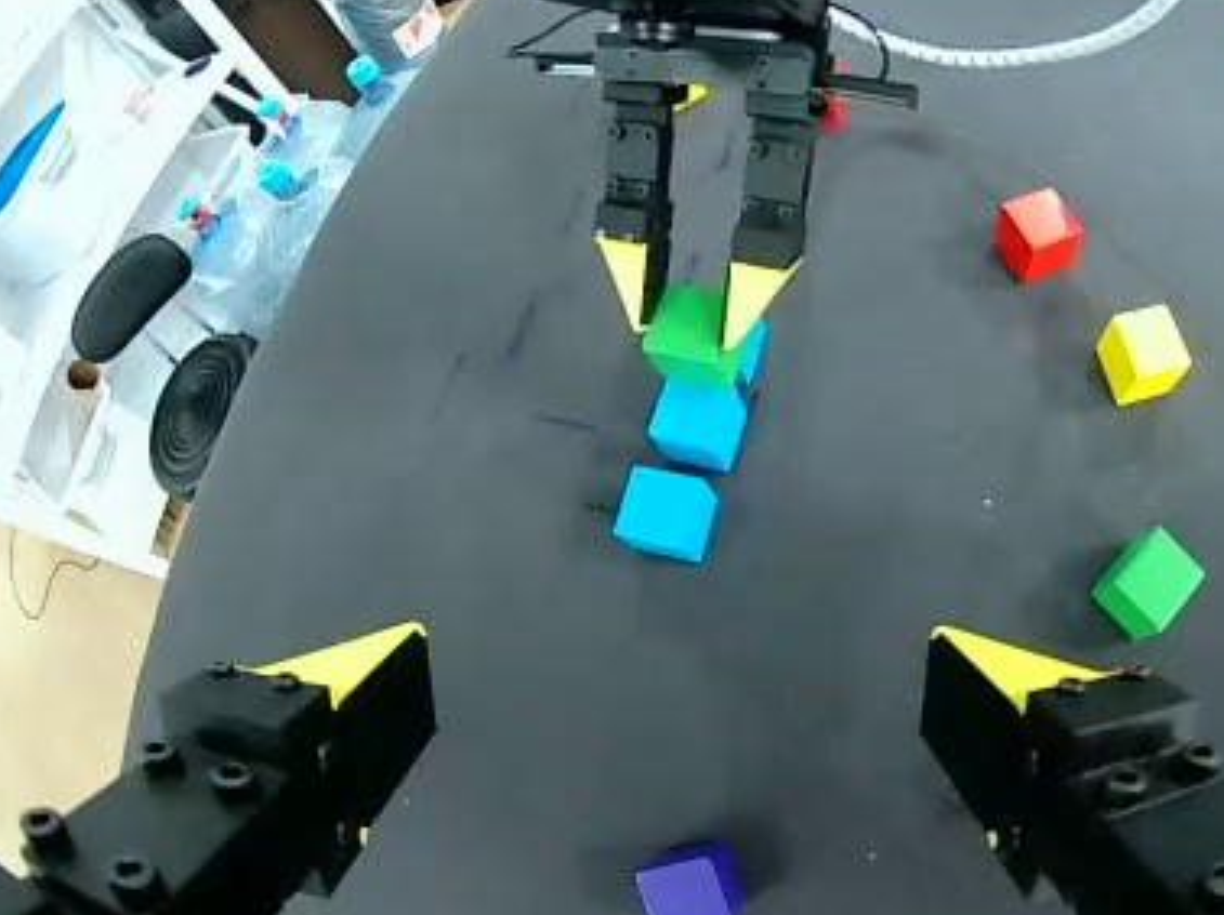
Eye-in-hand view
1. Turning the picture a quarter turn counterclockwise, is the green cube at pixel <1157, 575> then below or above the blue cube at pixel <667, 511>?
above
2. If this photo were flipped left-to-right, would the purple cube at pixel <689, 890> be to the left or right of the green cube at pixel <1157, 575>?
right
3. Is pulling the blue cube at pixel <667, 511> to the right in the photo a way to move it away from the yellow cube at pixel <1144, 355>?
no
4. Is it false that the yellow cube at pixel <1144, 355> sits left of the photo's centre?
yes
